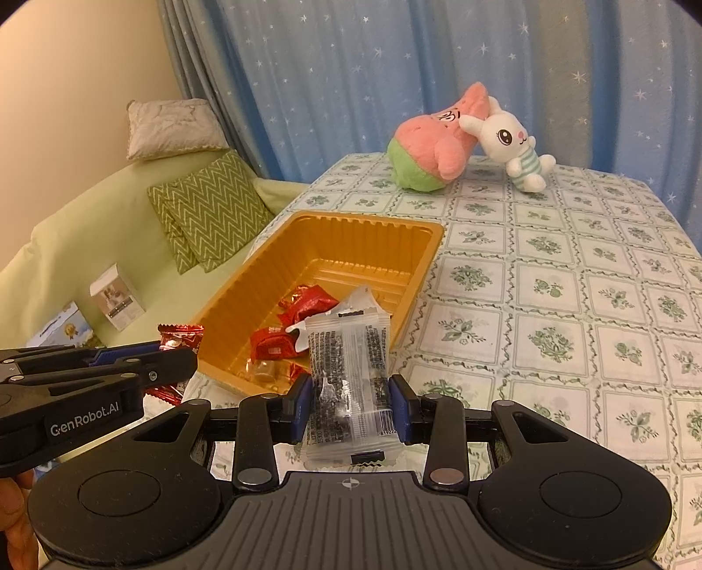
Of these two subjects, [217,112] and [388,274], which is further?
[217,112]

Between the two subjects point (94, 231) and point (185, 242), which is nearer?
point (94, 231)

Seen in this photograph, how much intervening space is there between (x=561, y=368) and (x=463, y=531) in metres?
0.30

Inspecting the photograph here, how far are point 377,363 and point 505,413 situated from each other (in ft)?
0.23

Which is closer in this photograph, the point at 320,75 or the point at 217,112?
the point at 320,75

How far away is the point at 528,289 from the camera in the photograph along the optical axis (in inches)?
14.15

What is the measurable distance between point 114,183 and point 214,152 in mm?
448

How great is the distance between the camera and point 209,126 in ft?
3.79

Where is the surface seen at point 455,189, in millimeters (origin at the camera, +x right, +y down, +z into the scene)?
(196, -214, 566)

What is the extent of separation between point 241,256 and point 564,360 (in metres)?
1.12

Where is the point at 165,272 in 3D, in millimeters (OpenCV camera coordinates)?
(-753, -130, 1189)

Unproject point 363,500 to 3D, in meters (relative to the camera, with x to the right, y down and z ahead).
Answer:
(0.002, 0.035, 0.052)

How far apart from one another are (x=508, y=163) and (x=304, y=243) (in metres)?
0.38

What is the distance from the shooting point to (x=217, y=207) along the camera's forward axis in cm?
114.2

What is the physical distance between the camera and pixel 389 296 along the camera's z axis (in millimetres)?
396

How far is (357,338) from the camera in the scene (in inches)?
6.10

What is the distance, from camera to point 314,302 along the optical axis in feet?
1.20

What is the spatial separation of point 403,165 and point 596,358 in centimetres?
43.3

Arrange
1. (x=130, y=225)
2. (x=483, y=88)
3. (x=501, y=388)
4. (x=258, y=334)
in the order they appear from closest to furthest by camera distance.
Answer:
1. (x=501, y=388)
2. (x=258, y=334)
3. (x=483, y=88)
4. (x=130, y=225)

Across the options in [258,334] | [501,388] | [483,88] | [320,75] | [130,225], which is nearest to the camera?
[501,388]

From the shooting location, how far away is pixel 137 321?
100.6 centimetres

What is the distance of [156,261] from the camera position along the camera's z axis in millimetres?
1159

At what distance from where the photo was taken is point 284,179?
4.570 ft
